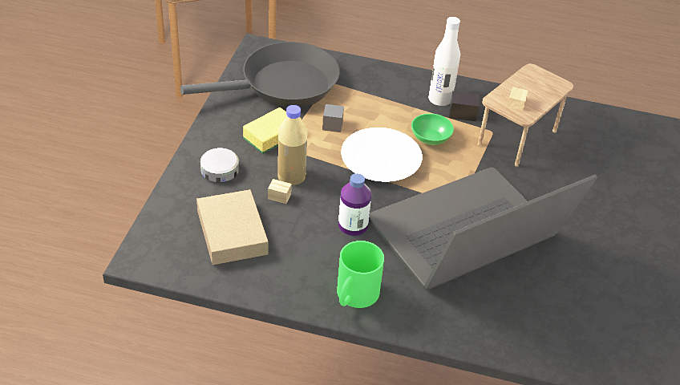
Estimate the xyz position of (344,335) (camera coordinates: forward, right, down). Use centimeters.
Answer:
(176.2, 0.9, 27.6)

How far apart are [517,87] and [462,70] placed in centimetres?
176.7

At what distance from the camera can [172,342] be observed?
277.3cm

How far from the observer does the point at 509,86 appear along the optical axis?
2.124 meters

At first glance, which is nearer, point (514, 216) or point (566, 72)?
point (514, 216)

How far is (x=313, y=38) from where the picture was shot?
3967mm

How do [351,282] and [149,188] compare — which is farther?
[149,188]

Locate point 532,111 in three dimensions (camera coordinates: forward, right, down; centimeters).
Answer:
(206.0, 43.5, -18.2)

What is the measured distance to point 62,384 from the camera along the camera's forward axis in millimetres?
2644

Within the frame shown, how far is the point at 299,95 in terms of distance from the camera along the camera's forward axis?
227.1 cm

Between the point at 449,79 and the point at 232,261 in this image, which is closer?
the point at 232,261

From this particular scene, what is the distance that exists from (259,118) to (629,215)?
870 millimetres

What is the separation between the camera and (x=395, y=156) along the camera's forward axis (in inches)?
83.72

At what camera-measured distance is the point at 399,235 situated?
6.342 ft

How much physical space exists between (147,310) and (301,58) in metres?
0.999

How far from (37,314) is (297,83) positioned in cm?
117.2

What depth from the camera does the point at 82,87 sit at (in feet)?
11.920
